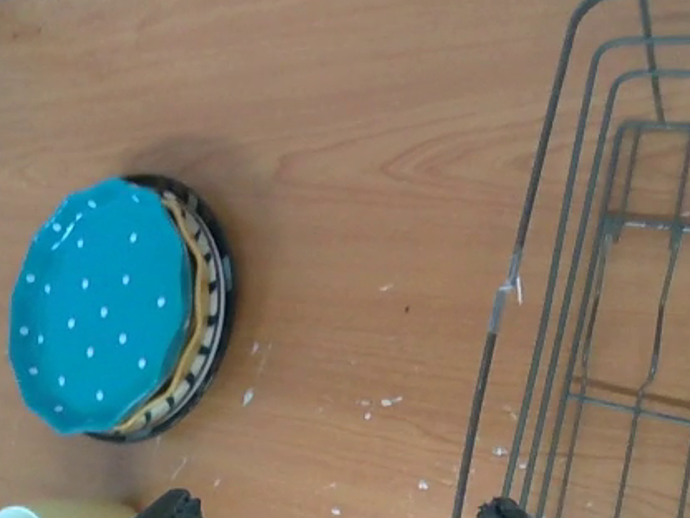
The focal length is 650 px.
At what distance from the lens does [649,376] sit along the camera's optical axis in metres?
0.376

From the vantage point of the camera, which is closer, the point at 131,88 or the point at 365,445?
the point at 365,445

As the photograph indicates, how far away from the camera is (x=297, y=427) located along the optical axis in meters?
0.471

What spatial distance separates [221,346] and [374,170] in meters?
0.173

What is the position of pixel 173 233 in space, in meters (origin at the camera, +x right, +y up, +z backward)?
(-0.125, 0.018, -0.472)

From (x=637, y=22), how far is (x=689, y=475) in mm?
278

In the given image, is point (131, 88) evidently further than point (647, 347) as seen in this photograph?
Yes

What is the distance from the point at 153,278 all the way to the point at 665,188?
35.1 cm

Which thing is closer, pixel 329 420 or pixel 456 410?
pixel 456 410

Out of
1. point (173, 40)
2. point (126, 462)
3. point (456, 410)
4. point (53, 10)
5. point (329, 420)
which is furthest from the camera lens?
point (53, 10)

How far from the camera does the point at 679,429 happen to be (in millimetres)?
366

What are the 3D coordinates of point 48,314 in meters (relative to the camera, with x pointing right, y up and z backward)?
(-0.246, -0.046, -0.532)

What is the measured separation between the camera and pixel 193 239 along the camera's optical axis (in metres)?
0.480

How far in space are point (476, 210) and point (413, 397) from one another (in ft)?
0.439

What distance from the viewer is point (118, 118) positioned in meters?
0.612

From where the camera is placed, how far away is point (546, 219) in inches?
16.62

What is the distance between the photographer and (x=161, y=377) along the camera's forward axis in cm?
45.4

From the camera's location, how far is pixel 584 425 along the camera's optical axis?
15.28 inches

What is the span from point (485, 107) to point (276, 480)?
306mm

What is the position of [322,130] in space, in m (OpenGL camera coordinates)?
(-0.018, 0.099, -0.510)

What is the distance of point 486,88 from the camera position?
17.99 inches

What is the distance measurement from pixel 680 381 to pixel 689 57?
0.196m

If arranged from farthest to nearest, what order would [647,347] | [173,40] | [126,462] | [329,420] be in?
[173,40] > [126,462] > [329,420] > [647,347]
